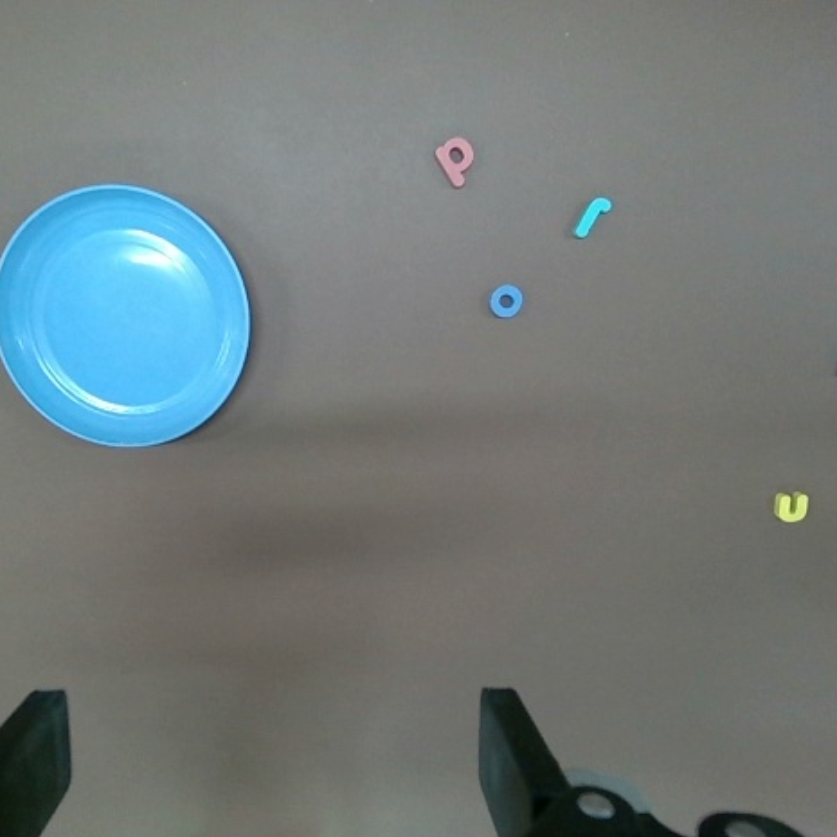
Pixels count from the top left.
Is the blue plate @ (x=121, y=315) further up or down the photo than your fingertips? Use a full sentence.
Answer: The blue plate @ (x=121, y=315) is further up in the photo.
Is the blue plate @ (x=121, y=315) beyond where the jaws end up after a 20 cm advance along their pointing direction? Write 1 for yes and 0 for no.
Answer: 1
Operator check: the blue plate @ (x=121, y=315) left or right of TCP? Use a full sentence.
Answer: The blue plate @ (x=121, y=315) lies to the gripper's left.
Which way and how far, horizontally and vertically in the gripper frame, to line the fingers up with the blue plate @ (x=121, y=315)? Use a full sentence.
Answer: The in-plane displacement from the gripper axis to the blue plate @ (x=121, y=315) amounts to 14.7 cm to the left and 12.6 cm up.
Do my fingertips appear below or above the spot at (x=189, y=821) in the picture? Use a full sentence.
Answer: The fingertips appear above the spot at (x=189, y=821) in the picture.
